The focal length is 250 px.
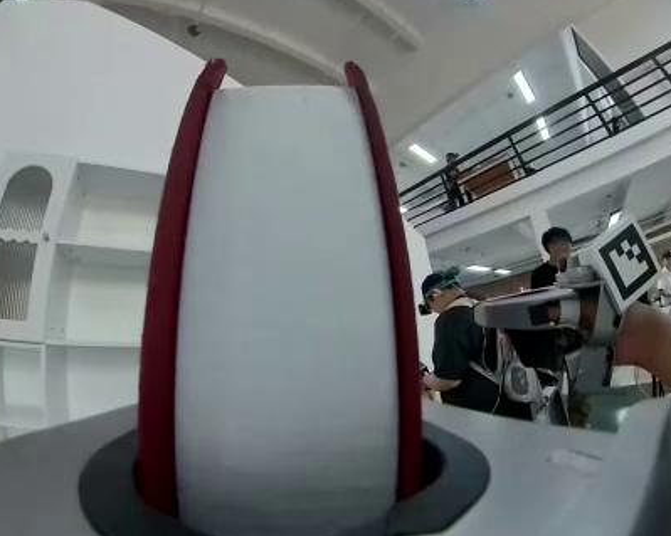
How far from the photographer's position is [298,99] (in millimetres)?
88

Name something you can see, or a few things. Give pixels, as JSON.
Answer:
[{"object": "book", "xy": [285, 296]}]

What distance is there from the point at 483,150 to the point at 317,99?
505.4cm

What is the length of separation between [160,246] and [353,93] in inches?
3.68

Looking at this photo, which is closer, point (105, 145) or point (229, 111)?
point (229, 111)

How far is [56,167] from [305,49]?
501.3cm

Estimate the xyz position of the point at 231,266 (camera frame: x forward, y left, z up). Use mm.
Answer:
(67, 29, 1)

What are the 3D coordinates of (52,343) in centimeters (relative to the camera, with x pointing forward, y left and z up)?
(43.0, 78.8, -22.2)

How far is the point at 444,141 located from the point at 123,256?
6.56 m

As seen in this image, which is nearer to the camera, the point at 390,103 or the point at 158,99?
the point at 158,99

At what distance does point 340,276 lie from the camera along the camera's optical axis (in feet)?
0.24

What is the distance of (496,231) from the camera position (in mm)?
3945

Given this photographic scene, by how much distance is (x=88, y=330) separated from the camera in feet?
2.11

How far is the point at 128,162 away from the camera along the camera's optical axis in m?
0.86

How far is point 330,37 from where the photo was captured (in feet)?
12.28

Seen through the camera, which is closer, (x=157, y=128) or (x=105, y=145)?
(x=105, y=145)

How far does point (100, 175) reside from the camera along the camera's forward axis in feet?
2.14

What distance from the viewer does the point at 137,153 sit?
2.939ft
